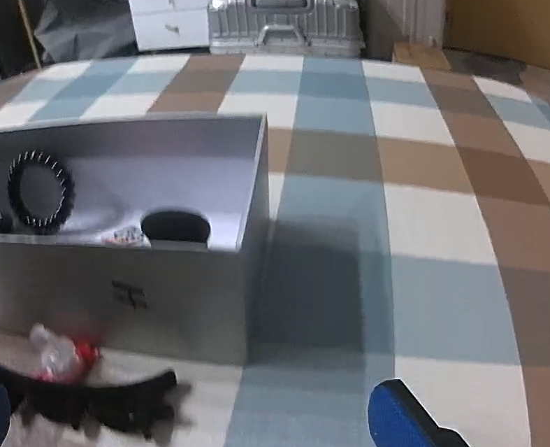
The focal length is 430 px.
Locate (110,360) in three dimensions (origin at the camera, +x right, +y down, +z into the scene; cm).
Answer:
(-7.0, 5.9, 16.9)

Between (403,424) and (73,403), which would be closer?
(403,424)

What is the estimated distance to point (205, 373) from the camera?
168 millimetres

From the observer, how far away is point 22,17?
62.64 inches

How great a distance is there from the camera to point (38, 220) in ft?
0.761

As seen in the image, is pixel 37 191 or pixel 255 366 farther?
pixel 37 191

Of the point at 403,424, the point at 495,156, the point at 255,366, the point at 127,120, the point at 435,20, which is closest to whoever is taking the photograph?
the point at 403,424

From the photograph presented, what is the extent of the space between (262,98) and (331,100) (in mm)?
60

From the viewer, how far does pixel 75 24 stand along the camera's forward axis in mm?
1595

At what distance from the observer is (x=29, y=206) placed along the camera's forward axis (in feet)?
0.778

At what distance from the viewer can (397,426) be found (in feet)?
0.311

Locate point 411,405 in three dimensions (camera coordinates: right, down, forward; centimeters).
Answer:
(3.6, 4.3, 9.6)

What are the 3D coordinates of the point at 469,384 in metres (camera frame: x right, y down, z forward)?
(0.087, 0.066, 0.163)

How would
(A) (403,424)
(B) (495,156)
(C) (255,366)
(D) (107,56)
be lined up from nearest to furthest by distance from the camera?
(A) (403,424) → (C) (255,366) → (B) (495,156) → (D) (107,56)

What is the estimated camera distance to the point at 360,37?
1.267 metres

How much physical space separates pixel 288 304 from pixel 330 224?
0.062 meters

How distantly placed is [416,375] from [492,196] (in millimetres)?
152

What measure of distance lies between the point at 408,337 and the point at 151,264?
0.117 metres

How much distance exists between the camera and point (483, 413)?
152 mm

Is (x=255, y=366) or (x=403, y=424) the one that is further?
(x=255, y=366)

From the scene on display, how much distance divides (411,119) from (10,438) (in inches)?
13.73

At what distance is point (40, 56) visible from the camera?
64.26 inches

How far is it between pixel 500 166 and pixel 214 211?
21.7cm
